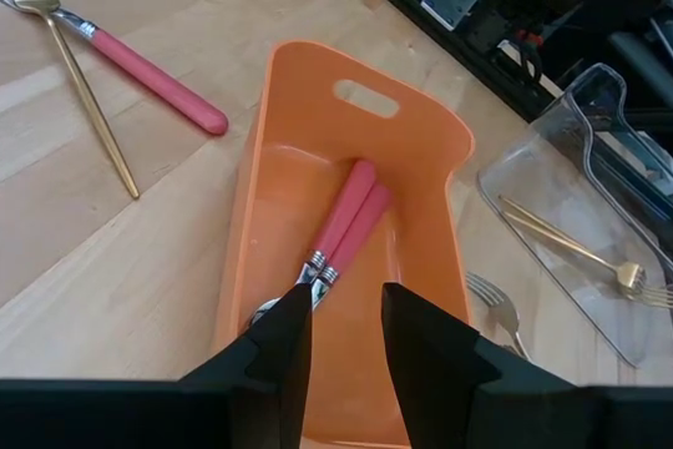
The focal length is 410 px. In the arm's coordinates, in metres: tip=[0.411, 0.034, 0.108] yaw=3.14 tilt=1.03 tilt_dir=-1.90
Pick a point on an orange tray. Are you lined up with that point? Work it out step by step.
Orange tray: at (313, 131)
Spot straight below the gripper: (219, 386)
Offset right in the image ≈ 0.036 m
Offset up in the image ≈ 0.164 m
Image right, in the arm's axes = (cos(yaw), sin(yaw)) = (cos(3.14), sin(3.14)) = (-1.000, 0.002)
Image up, in the arm's axes = (-sin(yaw), cos(yaw)) = (-0.002, -1.000)
Move = offset right * image right + offset up * image up = 0.036 * (-1.000, 0.002) + 0.164 * (-0.002, -1.000) = (-0.036, -0.164) m
Goal = tip + move = (0.411, 0.034) + (-0.036, -0.164) = (0.375, -0.130) m
Distance to move = sqrt((-0.036)^2 + (-0.164)^2) = 0.168 m
Lined up (within 0.02 m)? 0.168 >= 0.02, so no
